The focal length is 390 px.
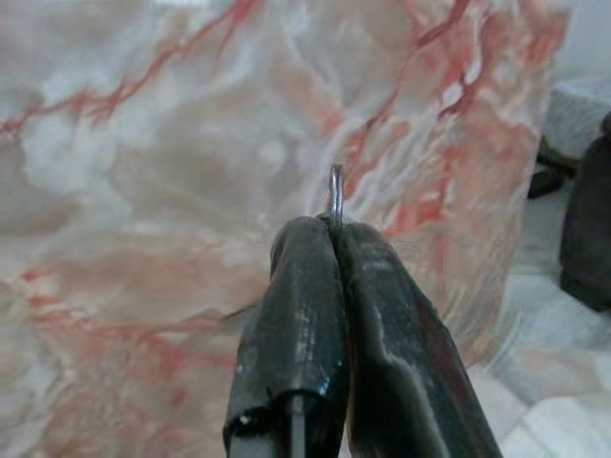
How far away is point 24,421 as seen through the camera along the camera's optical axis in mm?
334

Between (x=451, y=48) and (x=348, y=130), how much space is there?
13.4cm

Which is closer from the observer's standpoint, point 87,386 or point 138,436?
point 87,386

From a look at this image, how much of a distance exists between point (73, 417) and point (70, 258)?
6.75 inches

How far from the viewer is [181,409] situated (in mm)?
412

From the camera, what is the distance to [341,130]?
0.352 meters

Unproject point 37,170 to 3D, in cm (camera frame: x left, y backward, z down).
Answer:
(17.8, -25.5, -3.7)

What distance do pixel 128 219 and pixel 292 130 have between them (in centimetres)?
15.3

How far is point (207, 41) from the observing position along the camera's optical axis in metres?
0.268

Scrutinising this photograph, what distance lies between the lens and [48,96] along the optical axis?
241 mm

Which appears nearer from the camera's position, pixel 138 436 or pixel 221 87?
pixel 221 87

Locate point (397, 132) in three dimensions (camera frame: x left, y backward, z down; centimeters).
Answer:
(-9.6, -38.3, -9.4)

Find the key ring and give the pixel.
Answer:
(335, 196)

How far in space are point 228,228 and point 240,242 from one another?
0.020 metres

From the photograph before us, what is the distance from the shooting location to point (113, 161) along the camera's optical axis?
0.274 meters

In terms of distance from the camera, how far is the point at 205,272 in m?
0.350

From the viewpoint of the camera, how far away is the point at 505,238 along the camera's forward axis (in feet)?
1.881

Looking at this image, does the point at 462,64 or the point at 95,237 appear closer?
the point at 95,237
